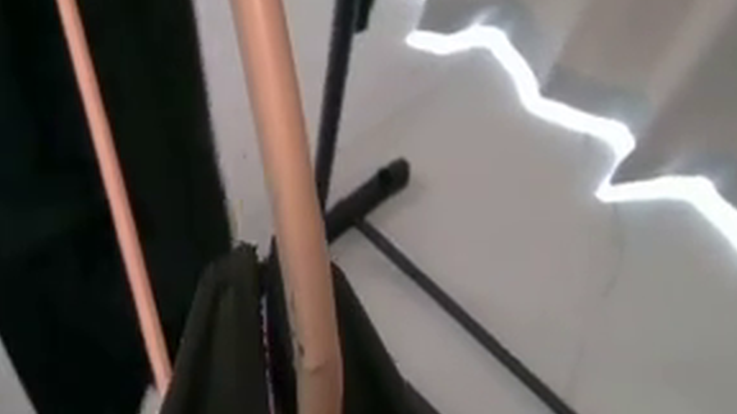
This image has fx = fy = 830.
Query: Please compute the straight-line distance between point (428, 200) and point (339, 218).
A) 7 cm
B) 16 cm
C) 74 cm
D) 34 cm
Result: B)
Query: Please compute the straight-line distance between point (477, 31) and point (543, 215).
A) 20 cm
B) 36 cm
Result: B)
Query: Please compute the straight-line distance between point (364, 164) and point (490, 256).
A) 25 cm
B) 38 cm
C) 17 cm
Result: A)
Query: Please tell me the depth of point (364, 164) as seen from the camera.
A) 141 cm
B) 1333 cm
C) 298 cm
D) 630 cm
Result: A)
Query: Say the depth of point (477, 31).
A) 231 cm
B) 154 cm
Result: B)
Query: camera to point (428, 200) distance pls
A) 84 cm
B) 139 cm
Result: B)
Query: Let me know the depth of point (339, 218).
A) 132 cm
B) 78 cm
Result: A)
